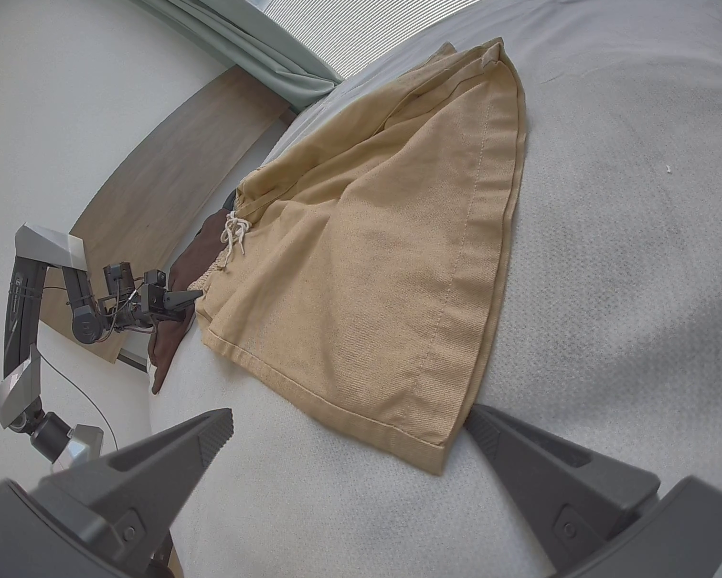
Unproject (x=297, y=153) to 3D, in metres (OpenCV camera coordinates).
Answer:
(-0.071, -0.155, 0.256)

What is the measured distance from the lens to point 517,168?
106 mm

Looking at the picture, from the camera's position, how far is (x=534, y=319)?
7.5 cm

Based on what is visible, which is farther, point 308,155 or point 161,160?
point 161,160

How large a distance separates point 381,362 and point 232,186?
3.778ft

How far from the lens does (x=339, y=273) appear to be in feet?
0.47

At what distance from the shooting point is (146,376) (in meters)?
0.76

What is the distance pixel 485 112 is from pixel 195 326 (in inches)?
18.72

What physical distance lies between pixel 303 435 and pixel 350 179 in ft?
0.66

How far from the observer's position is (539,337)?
0.233ft

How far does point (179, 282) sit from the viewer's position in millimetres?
461

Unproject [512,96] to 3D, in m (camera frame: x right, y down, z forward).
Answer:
(0.093, -0.115, 0.112)

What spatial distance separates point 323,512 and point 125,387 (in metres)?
1.14

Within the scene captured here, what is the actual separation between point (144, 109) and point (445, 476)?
1.42 m

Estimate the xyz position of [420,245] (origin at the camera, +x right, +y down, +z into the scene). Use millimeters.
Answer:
(30, -22, 123)

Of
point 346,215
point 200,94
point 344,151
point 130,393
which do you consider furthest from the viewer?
point 200,94

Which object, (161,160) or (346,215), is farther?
(161,160)

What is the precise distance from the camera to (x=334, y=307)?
139mm

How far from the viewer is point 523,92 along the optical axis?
4.33 inches

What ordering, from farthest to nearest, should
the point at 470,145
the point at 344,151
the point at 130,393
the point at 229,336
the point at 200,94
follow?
1. the point at 200,94
2. the point at 130,393
3. the point at 344,151
4. the point at 229,336
5. the point at 470,145

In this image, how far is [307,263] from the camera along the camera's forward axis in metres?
0.20

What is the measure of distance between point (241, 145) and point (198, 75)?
18.63 inches

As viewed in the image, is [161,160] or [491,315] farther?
[161,160]
